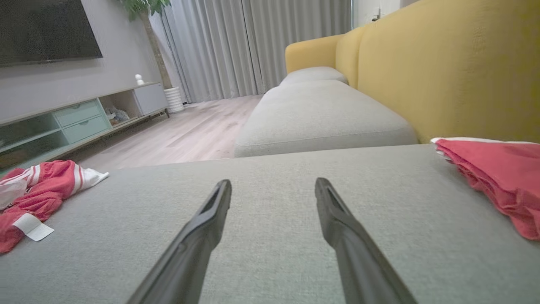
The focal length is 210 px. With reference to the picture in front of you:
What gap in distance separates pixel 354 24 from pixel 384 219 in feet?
11.217

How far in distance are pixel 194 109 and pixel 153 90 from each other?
0.700m

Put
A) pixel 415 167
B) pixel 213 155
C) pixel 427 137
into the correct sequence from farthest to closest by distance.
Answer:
pixel 213 155
pixel 427 137
pixel 415 167

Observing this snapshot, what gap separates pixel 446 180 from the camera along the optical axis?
27.5 centimetres

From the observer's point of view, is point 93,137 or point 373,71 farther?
point 93,137

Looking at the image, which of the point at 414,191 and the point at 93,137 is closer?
the point at 414,191

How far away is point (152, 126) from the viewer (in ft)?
8.900

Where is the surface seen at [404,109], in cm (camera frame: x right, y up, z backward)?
(45.9, 20.2, -70.1)

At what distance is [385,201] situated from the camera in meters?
0.252

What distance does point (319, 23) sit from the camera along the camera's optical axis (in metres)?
3.070

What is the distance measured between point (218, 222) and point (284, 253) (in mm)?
143

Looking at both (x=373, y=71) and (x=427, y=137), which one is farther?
(x=373, y=71)

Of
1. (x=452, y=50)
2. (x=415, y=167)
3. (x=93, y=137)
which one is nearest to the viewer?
(x=415, y=167)

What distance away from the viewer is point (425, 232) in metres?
0.207

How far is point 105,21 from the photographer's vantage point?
7.886 ft

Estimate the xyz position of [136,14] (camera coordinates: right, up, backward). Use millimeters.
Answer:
(-1873, 2161, -2807)

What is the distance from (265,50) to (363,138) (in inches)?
131.67

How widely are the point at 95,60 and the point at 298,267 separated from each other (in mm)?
3191

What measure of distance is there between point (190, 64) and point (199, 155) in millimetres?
2886

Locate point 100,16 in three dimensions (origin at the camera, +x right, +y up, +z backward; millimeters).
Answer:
(-2018, 1816, -2340)

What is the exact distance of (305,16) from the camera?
305.6cm

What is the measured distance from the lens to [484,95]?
1.430ft

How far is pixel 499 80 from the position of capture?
41.3 cm
